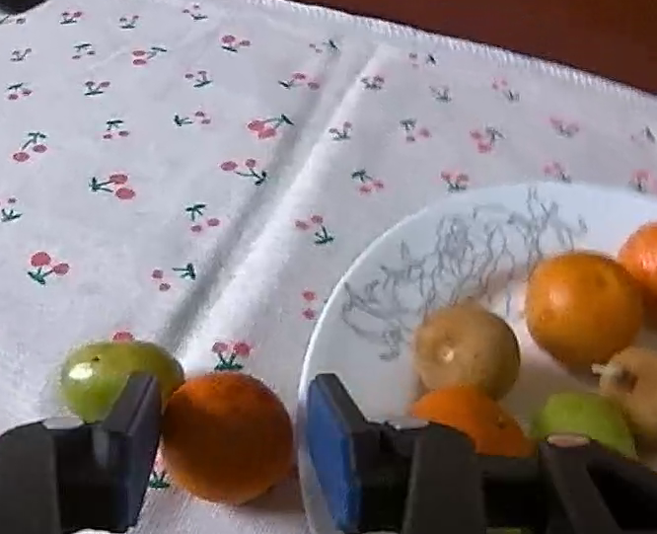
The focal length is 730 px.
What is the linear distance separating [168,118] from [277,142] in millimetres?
46

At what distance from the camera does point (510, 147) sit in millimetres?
291

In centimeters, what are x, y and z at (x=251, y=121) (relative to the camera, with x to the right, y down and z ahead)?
(-3.0, -5.7, 28.5)

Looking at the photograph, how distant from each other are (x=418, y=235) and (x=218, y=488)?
0.345 ft

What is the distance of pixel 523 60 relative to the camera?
336 mm

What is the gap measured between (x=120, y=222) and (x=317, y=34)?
153 mm

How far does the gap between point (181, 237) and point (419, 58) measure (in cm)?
15.6

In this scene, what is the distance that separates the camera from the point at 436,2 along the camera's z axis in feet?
1.102

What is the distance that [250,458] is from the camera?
0.521 ft

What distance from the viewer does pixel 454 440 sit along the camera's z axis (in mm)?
95

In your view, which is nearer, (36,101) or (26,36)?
(36,101)

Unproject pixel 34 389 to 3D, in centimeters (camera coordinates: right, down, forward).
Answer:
(-8.0, 3.4, 18.8)

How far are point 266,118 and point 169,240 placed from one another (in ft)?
0.255

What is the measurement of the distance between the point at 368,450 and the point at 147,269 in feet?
0.461

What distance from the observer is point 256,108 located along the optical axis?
293 millimetres

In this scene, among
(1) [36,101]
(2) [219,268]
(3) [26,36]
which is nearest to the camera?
(2) [219,268]

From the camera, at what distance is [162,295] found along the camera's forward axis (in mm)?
218

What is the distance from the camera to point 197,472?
15.8 centimetres

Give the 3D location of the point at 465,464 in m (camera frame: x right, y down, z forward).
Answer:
(0.017, 0.025, 0.089)

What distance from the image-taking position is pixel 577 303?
0.195 m

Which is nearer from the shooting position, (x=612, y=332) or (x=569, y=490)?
(x=569, y=490)

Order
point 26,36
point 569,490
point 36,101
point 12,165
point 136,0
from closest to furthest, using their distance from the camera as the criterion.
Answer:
point 569,490 → point 12,165 → point 36,101 → point 26,36 → point 136,0

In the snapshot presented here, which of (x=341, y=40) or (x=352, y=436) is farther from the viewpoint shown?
(x=341, y=40)
